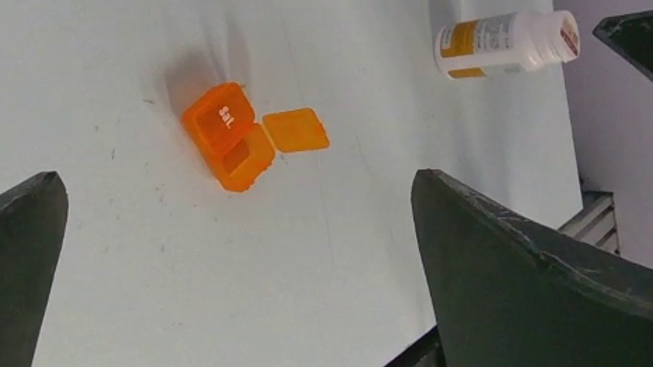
Q1. Does the white pill bottle located at <500, 45> lie closer than 7 inches to the tips of the claw? Answer yes or no.
A1. No

